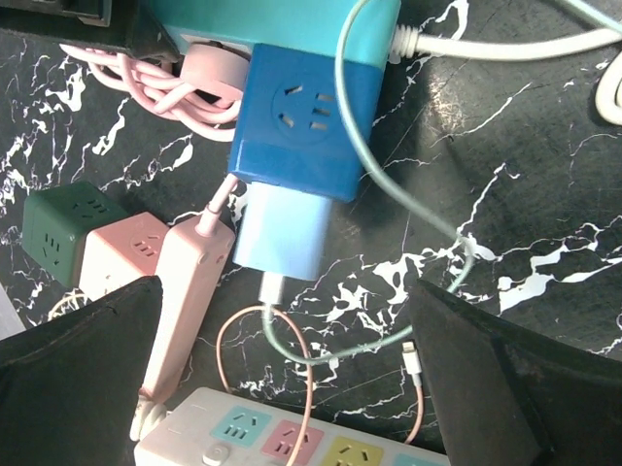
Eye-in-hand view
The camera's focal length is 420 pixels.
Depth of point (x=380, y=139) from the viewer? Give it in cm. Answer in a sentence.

The estimated depth of point (x=380, y=139) from the camera is 24.2 centimetres.

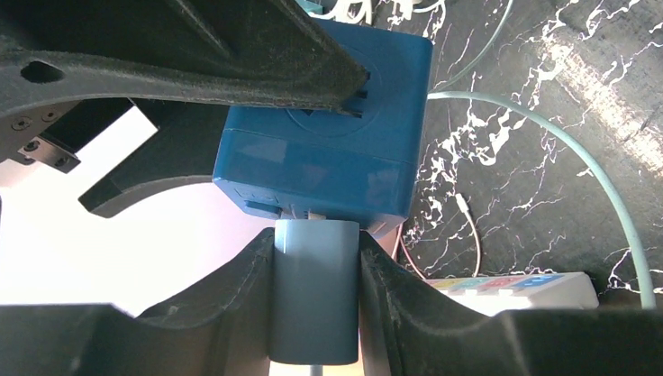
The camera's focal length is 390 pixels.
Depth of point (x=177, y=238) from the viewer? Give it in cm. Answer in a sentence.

The estimated depth of point (x=177, y=238) from the camera is 79.0 centimetres.

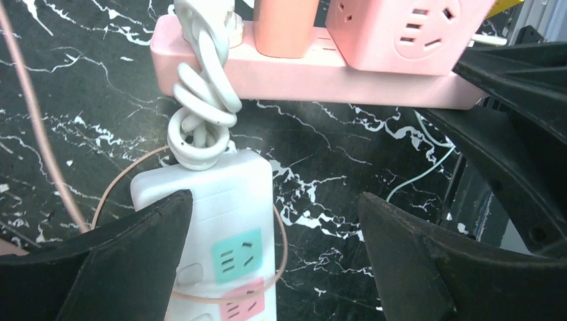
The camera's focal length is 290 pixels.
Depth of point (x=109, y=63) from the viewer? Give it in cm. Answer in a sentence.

The estimated depth of point (x=109, y=63) from the camera is 25.1 centimetres.

